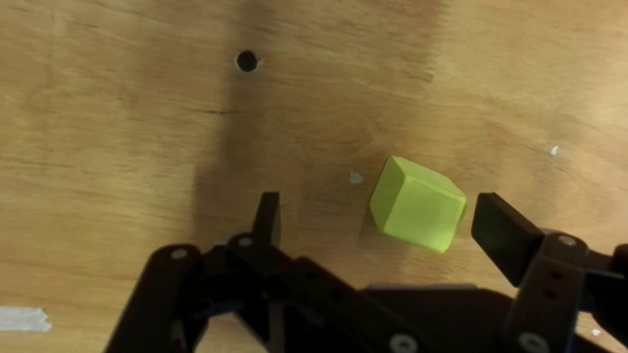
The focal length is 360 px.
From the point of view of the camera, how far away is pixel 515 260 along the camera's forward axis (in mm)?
131

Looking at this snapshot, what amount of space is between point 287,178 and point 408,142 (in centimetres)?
7.1

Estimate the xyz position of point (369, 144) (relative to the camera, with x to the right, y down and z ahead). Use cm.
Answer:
(2.9, -1.9, 19.9)

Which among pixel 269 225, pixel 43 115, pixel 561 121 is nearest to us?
pixel 269 225

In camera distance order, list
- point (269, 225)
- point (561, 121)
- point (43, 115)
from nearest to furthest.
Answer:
point (269, 225) → point (43, 115) → point (561, 121)

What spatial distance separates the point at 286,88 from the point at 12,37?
5.03 inches

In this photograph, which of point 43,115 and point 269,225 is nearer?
point 269,225

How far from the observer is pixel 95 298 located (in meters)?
0.20

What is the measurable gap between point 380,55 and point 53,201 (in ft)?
0.61

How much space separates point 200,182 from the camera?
191mm

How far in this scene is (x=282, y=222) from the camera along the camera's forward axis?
0.20 meters

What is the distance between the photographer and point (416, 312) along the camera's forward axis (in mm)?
88

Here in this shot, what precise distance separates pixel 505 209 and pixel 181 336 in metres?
0.12

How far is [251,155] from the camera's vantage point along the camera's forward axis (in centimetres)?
19.1

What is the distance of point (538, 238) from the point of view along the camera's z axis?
125 millimetres

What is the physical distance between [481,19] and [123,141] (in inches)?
7.83

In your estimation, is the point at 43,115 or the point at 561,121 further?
the point at 561,121

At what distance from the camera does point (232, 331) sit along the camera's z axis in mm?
211

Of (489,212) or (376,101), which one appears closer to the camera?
(489,212)

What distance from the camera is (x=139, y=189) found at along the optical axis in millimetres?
188

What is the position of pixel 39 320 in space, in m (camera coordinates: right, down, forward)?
(-0.149, 0.077, 0.195)

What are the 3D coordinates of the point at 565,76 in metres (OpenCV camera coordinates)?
(0.144, -0.059, 0.208)
